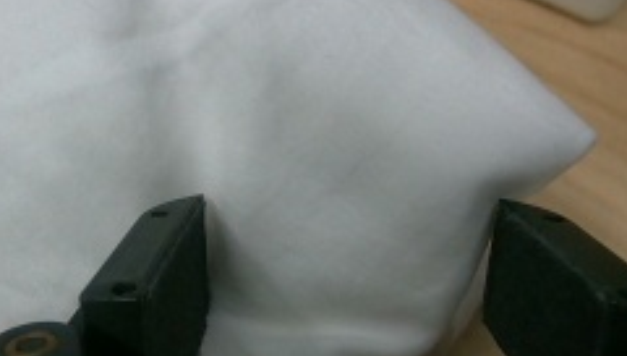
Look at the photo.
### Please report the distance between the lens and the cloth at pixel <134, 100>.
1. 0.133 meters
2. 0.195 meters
1.

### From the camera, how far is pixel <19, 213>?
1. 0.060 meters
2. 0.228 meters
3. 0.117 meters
3.

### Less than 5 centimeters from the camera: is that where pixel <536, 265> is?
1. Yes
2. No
2.

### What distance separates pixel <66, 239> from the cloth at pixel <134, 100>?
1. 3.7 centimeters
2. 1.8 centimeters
1.

